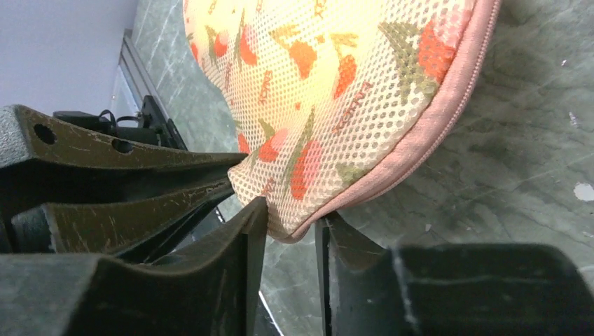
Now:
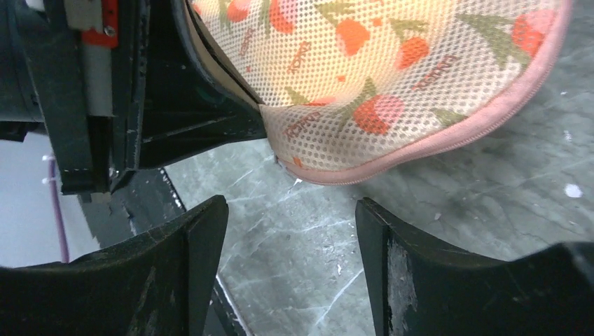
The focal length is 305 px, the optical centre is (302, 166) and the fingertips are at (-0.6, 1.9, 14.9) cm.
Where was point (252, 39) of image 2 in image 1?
[231, 73]
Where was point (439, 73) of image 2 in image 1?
[354, 108]
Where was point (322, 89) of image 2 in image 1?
[285, 119]
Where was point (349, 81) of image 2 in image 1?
[302, 109]
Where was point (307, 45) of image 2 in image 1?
[269, 74]
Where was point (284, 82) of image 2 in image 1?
[257, 115]
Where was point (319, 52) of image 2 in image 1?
[279, 80]
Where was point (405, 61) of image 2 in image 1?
[339, 86]
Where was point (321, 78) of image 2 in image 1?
[284, 106]
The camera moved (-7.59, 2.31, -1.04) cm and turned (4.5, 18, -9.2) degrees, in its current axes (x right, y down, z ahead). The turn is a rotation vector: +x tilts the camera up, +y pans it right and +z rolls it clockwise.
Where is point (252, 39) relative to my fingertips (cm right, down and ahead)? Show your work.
Same point in image 1: (231, 73)
Lens distortion: small
With the camera's turn undone = (231, 73) rotated by (-4.5, -18, 9.2) degrees = (138, 70)
Parallax in x = 138 - 252 = -114 px
Pixels from centre = 138 - 302 = -164 px
Depth = (focal length × move right - pixels from centre × move ahead) / parallax = (305 × (-7.59) - (-164) × (-1.04)) / (-114) = (-2314.95 - 170.56) / (-114) = -2485.51 / (-114) = 21.8 cm
Right of the camera = (x - centre x) × depth / focal length = (252 - 302) × 21.8 / 305 = -3.6 cm
Down from the camera = (y - centre y) × depth / focal length = (39 - 166) × 21.8 / 305 = -9.1 cm
From the fingertips = (right, down, depth) - fingertips = (-3.6, -9.1, 21.8) - (-0.6, 1.9, 14.9) = (-3.0, -11.0, 6.9) cm
Between the fingers? no
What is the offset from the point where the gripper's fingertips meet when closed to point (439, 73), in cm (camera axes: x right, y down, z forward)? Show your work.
Same point in image 1: (354, 108)
Lens distortion: small
With the camera's turn undone = (354, 108) rotated by (-4.5, -18, 9.2) degrees = (264, 134)
Parallax in x = 264 - 439 = -175 px
Pixels from centre = 264 - 302 = -38 px
Depth = (focal length × move right - pixels from centre × move ahead) / parallax = (305 × (-7.59) - (-38) × (-1.04)) / (-175) = (-2314.95 - 39.52) / (-175) = -2354.47 / (-175) = 13.5 cm
Right of the camera = (x - centre x) × depth / focal length = (439 - 302) × 13.5 / 305 = 6.1 cm
Down from the camera = (y - centre y) × depth / focal length = (73 - 166) × 13.5 / 305 = -4.1 cm
From the fingertips = (right, down, depth) - fingertips = (6.1, -4.1, 13.5) - (-0.6, 1.9, 14.9) = (6.7, -6.0, -1.4) cm
Between the fingers? no
